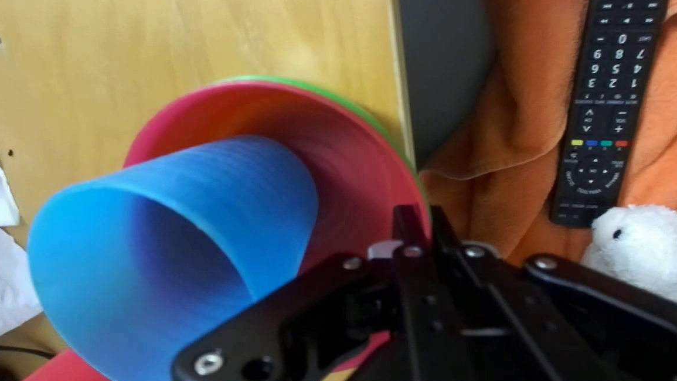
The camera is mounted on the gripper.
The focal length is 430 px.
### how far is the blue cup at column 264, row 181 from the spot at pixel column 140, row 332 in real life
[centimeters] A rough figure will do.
About 8 cm apart.

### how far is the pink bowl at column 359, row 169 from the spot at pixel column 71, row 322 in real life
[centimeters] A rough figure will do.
About 13 cm apart.

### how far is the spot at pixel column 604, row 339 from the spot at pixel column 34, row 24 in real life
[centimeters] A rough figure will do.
About 26 cm apart.

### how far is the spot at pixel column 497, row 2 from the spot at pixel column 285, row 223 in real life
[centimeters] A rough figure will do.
About 27 cm apart.

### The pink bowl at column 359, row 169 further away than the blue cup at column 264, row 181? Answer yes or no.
yes

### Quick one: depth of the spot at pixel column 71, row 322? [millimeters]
Roughly 154 mm.

